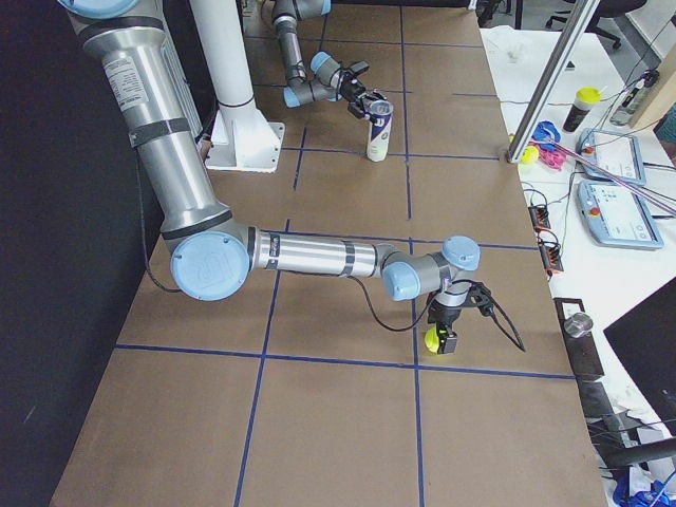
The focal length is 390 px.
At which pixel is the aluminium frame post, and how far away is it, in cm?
(578, 17), 102.1 cm
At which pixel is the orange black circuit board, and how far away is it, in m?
(539, 213), 1.380 m
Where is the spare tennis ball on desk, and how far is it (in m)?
(529, 154), 1.544 m
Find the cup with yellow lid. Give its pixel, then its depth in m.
(585, 97), 1.564 m
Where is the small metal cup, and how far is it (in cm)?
(579, 324), 108.4 cm
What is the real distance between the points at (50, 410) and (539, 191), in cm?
167.6
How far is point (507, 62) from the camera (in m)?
2.024
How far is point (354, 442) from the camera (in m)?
0.908
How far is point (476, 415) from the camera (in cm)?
93.9
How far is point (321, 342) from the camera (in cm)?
104.8
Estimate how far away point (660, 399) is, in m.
0.889
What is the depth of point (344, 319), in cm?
108.3
